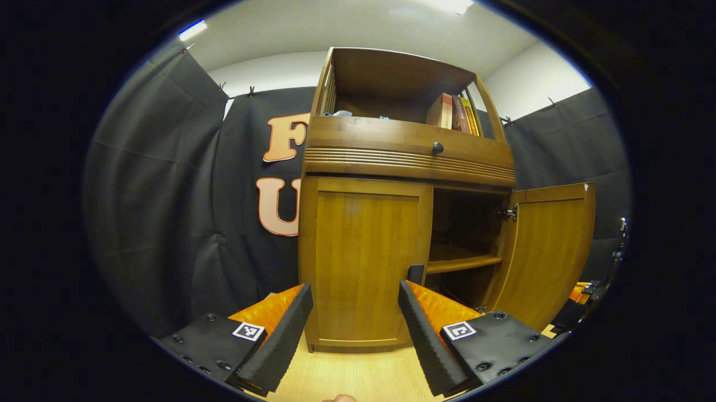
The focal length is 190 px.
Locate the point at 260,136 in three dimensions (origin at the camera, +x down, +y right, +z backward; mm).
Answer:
(-398, -527, -846)

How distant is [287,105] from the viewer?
87.4cm

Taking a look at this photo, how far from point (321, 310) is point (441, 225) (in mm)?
608

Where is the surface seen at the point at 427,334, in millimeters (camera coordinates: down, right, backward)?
(80, 37, -67)

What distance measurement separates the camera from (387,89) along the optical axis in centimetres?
71.6

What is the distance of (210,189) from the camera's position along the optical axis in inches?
27.65

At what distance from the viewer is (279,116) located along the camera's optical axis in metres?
0.86

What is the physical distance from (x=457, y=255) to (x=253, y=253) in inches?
37.20

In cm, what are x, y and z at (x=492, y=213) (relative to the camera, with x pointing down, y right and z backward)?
(4.6, 43.2, -47.5)

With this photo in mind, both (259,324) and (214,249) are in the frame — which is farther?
(214,249)

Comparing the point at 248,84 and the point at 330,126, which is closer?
the point at 330,126

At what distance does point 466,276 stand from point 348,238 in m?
0.56

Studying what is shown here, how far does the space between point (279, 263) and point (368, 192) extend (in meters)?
0.74

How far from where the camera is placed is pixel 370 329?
1.177 feet

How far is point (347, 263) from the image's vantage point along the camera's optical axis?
1.190 ft

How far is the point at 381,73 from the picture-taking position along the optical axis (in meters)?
0.60

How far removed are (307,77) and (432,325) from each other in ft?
4.53

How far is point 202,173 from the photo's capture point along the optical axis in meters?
0.65

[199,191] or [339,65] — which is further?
[199,191]

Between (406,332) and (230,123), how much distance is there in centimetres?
135.9

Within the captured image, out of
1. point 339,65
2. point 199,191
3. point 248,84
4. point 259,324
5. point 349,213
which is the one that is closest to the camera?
point 259,324

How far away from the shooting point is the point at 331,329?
0.35 meters

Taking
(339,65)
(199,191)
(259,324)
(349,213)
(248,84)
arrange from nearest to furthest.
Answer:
(259,324), (349,213), (339,65), (199,191), (248,84)
